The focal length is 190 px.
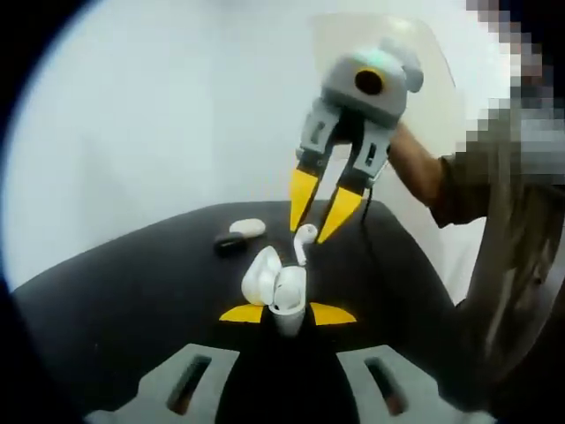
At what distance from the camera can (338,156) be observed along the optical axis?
63.7 centimetres

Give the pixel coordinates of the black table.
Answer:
[132,291]

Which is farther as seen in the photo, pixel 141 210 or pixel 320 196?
pixel 320 196

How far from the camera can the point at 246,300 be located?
0.152 m

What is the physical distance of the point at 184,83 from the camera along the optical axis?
1.748 feet

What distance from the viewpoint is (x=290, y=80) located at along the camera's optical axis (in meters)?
0.598

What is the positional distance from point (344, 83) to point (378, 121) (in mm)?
49

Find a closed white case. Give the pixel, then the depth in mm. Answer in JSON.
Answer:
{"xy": [247, 226], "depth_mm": 313}

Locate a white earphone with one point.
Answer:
[302,252]

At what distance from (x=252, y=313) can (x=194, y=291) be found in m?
0.115

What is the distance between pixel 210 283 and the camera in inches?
7.08

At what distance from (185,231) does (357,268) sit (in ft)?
1.217

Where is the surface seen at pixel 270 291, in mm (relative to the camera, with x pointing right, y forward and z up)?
(-10, 100, -42)

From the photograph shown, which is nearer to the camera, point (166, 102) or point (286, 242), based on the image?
point (286, 242)

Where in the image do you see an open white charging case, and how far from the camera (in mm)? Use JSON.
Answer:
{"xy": [279, 288], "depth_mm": 106}

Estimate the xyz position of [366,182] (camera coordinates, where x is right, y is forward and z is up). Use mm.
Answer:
(64, 141, 28)

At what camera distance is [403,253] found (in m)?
0.206

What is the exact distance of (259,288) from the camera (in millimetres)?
96

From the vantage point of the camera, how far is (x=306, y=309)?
0.332ft

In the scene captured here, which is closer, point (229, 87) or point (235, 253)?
point (235, 253)

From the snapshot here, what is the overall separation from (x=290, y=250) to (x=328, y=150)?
0.149m
